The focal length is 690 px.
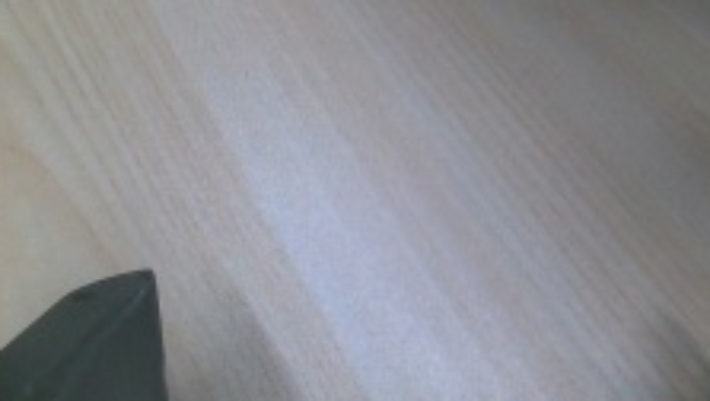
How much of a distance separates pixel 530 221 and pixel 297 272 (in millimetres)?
40

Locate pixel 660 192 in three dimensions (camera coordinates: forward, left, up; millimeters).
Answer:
(118, -53, 1)

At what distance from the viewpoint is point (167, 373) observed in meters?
0.104

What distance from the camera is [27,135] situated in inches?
5.22

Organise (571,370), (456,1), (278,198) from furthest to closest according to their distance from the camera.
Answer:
(456,1), (278,198), (571,370)

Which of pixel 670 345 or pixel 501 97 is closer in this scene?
pixel 670 345

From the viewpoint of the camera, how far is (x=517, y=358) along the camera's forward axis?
0.103 m

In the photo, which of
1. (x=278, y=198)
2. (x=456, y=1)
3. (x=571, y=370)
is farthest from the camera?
(x=456, y=1)

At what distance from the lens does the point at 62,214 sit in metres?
0.122

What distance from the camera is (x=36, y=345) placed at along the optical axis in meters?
0.071

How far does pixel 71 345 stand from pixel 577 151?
9.0 centimetres

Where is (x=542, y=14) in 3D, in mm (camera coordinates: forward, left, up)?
(144, -38, 38)

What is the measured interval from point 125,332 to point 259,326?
1.29 inches

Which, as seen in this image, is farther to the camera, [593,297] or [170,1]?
[170,1]

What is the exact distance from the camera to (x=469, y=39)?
141 mm

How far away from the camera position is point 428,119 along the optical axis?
13.0 centimetres

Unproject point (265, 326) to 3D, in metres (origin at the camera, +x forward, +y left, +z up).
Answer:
(0.108, 0.014, -0.020)

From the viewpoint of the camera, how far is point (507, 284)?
0.110m

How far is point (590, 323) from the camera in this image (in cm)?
10.5

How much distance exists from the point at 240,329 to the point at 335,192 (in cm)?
2.9

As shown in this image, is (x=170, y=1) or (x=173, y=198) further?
(x=170, y=1)

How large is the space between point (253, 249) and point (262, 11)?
0.188 feet

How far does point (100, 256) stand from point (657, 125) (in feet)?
0.331
